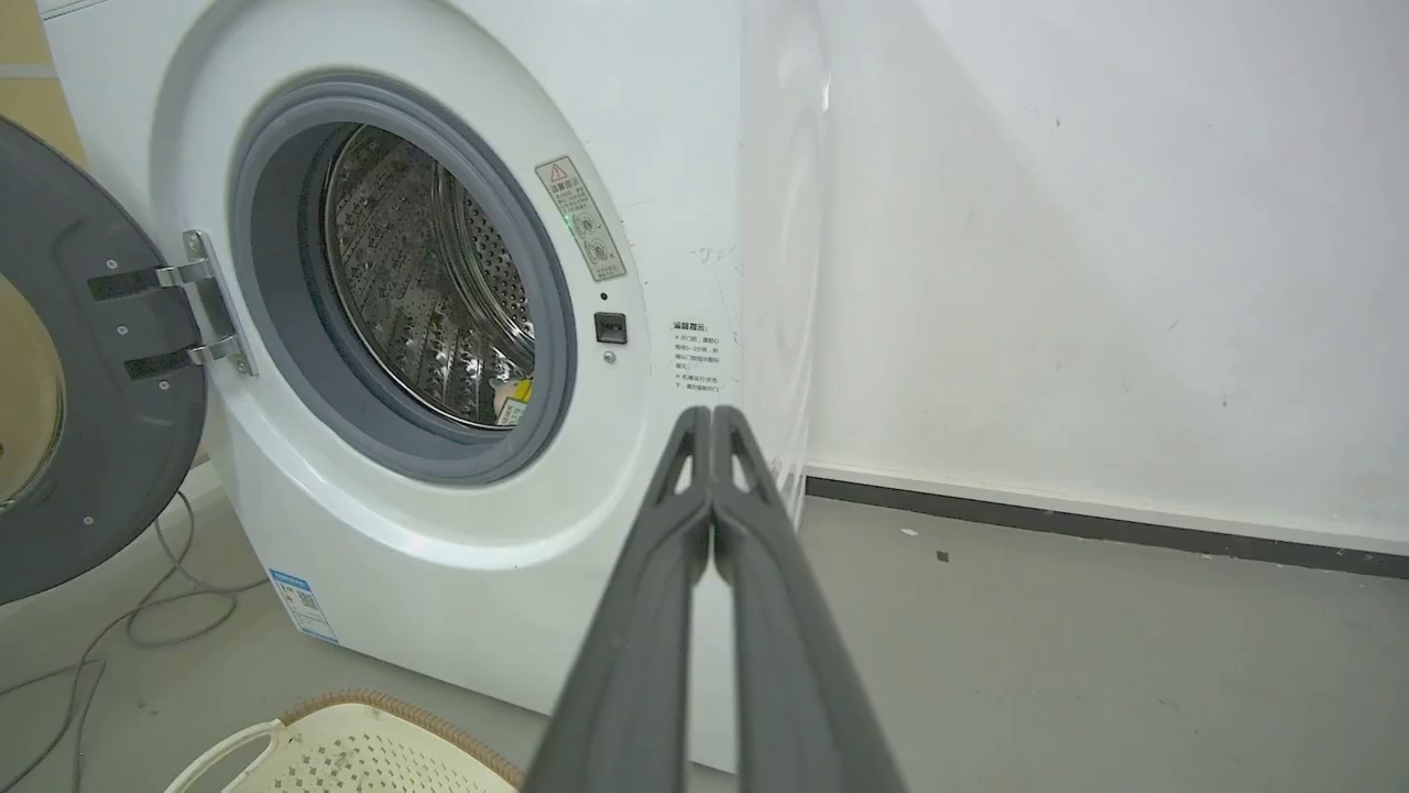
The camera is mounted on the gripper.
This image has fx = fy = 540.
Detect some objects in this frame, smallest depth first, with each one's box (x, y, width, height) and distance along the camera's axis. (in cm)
- white laundry basket: [166, 689, 356, 104]; 49.9 cm
- white washing machine: [0, 0, 829, 711]; 64.7 cm

